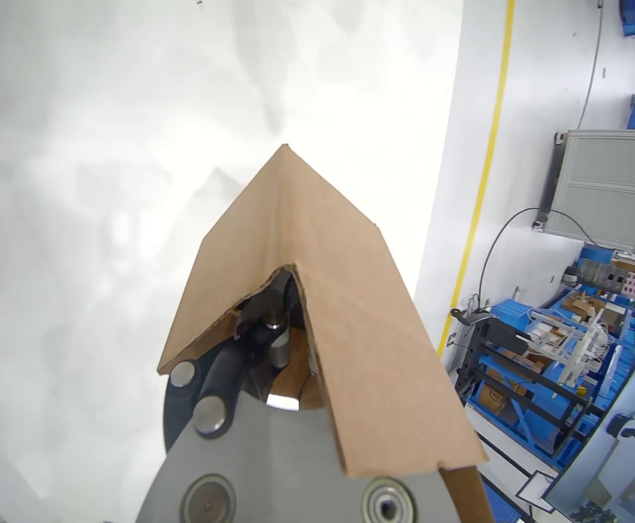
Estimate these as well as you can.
How far does the camera sit from pixel (116, 108) (millimetres)? Tell me briefly.
Pixel (116, 108) appears at a camera distance of 186 millimetres.
Tell me how far into the scene pixel (396, 199) sits, measured from the camera. Answer in millimetres. Tell me briefly.
Seen from the camera, pixel (396, 199) lies at a depth of 344 millimetres.
Camera-to-pixel (259, 93) range (millimetres)? Tell me briefly.
From the viewpoint of this photo, pixel (259, 93) is 226 millimetres away.
Verify: pixel (191, 65) has smaller depth from the camera than pixel (533, 269). (yes/no)
yes
For this image, determine the depth of pixel (109, 254). Answer in millimetres. Tell me briefly.
Pixel (109, 254) is at a depth of 217 millimetres.
What distance separates pixel (191, 65) from pixel (533, 269) (millimetres)? Tell me briefly.
Straight-line distance, pixel (191, 65) to pixel (533, 269): 3899 millimetres.
Find the real distance, not the image one, between pixel (116, 108) and pixel (259, 93). Answer in millimetres. Tell me briefly.
From pixel (116, 108) to pixel (259, 93) it is 121 millimetres.
